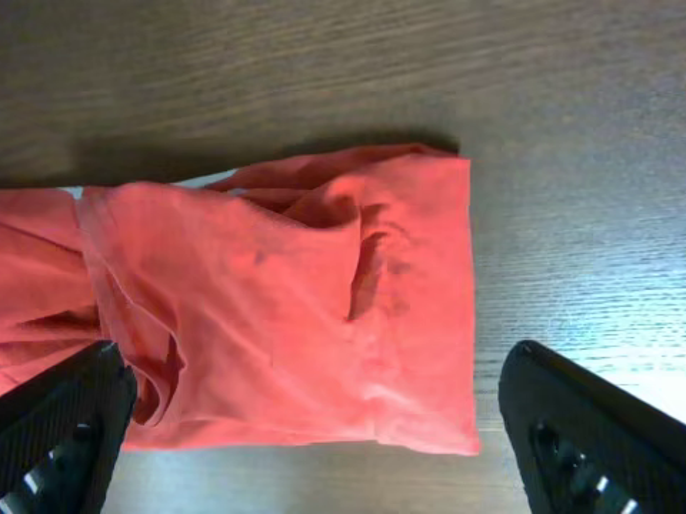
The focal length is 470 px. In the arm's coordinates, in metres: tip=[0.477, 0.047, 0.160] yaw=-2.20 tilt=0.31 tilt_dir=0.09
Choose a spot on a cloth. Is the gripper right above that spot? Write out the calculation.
Cloth: at (272, 284)
Where the gripper would land: (373, 275)
Error right in the image ≈ -0.047 m
Error up in the image ≈ -0.005 m
Image right, in the arm's axes = (cos(yaw), sin(yaw)) = (cos(-2.20), sin(-2.20)) = (-0.589, -0.808)
Image up, in the arm's axes = (-sin(yaw), cos(yaw)) = (0.808, -0.589)
Move = error right × image right + error up × image up = -0.047 × (-0.589, -0.808) + (-0.005) × (0.808, -0.589) = (0.024, 0.041) m
Goal = tip + move = (0.477, 0.047) + (0.024, 0.041) = (0.501, 0.088) m
Distance to move = √(0.024² + 0.041²) = 0.048 m
Lined up (within 0.02 m)? 0.048 ≥ 0.02, so no
